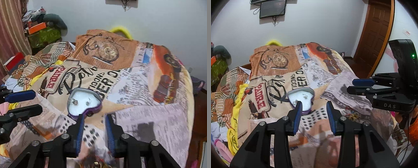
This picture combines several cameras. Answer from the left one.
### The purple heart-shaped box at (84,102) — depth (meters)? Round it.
Relative to the camera, the purple heart-shaped box at (84,102) sits at a depth of 0.28 m.

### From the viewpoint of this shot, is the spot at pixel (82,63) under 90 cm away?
yes

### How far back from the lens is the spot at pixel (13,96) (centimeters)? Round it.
The z-distance from the camera to the spot at pixel (13,96) is 11 cm.

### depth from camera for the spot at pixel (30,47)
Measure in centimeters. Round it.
From where the picture was taken, the spot at pixel (30,47) is about 133 cm away.

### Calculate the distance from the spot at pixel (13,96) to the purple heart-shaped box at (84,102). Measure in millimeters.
Taking depth into account, the spot at pixel (13,96) and the purple heart-shaped box at (84,102) are 198 mm apart.

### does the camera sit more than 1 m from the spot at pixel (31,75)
no

